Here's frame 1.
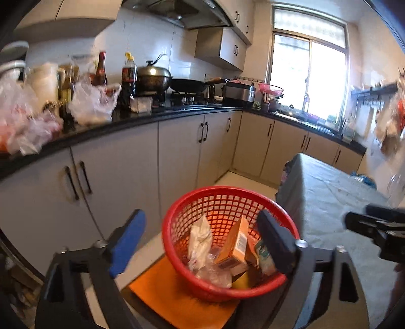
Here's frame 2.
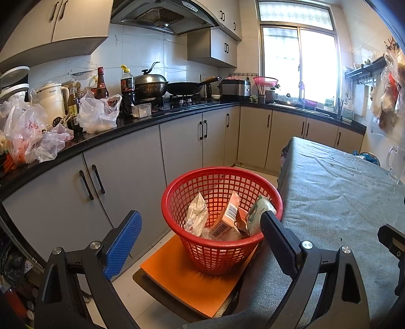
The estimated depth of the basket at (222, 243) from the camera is 176 mm.
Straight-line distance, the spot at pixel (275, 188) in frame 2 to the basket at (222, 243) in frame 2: 155 mm.
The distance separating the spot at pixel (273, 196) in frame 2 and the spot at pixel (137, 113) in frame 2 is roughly 654 mm.
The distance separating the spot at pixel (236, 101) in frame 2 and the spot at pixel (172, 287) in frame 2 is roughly 1637 mm.
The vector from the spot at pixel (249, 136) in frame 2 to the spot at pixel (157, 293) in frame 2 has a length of 1644 mm.
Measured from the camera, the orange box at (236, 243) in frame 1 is 217 mm away.
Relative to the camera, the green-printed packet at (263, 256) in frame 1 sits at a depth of 202 mm.
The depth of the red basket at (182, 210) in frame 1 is 247 mm.
